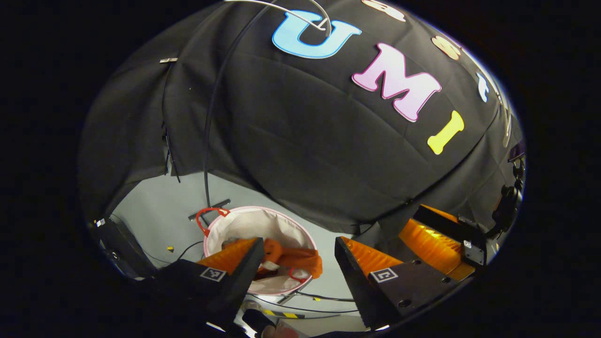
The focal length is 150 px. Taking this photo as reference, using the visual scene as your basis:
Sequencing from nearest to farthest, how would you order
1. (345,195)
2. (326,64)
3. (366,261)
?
(366,261) → (326,64) → (345,195)

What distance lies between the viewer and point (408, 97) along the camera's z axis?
16.95 inches

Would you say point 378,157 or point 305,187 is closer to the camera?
point 378,157

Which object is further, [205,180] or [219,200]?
[219,200]

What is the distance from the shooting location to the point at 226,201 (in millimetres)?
863

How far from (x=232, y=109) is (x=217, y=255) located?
72.4cm

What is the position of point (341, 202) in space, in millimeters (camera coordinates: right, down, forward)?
(256, 219, 885)

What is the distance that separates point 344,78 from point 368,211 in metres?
0.90

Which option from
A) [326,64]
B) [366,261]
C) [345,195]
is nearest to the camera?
[366,261]

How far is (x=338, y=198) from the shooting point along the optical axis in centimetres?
86.6

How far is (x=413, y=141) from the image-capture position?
55.4 cm

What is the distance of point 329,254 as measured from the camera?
0.85 metres

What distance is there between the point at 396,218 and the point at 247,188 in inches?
42.52

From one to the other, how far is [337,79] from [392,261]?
2.001 feet

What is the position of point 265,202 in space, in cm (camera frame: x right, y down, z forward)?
(-23.9, 24.5, 98.5)

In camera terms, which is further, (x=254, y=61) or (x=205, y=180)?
(x=205, y=180)

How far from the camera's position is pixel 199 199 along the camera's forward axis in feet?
2.64

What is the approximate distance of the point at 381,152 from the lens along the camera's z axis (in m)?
0.63

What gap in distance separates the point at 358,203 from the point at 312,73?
837 mm

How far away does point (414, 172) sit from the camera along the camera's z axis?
0.66m

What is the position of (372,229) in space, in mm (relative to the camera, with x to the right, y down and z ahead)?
(486, 447, 860)

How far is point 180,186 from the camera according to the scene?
2.633 feet

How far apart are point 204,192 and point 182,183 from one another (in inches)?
7.95
